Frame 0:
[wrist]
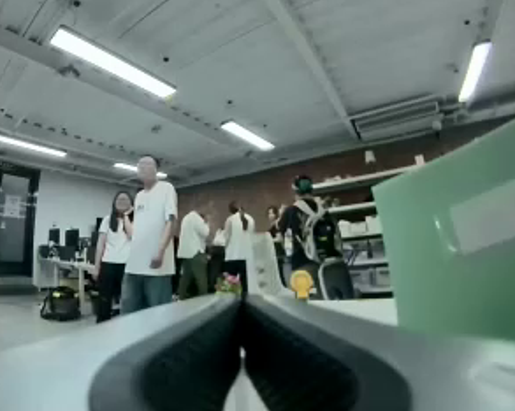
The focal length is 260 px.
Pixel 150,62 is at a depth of 232 centimeters.
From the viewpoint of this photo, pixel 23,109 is 278 centimeters away.
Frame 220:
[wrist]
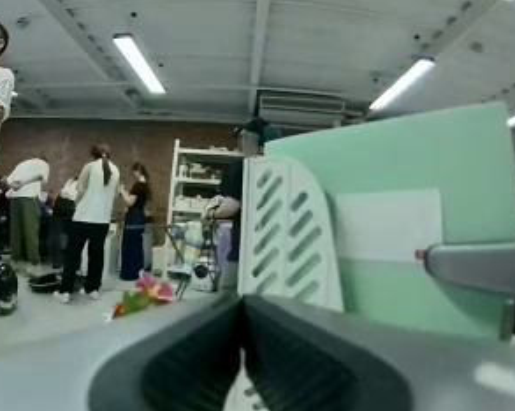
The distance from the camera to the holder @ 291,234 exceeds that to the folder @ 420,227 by 7 centimeters.
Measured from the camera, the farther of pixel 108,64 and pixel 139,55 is pixel 108,64.
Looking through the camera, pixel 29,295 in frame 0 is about 392 centimeters away.
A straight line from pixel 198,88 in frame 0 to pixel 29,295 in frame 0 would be 486 centimeters long.
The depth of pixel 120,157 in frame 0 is 468 centimeters.
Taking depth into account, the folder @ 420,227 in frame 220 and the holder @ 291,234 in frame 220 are 11 centimeters apart.
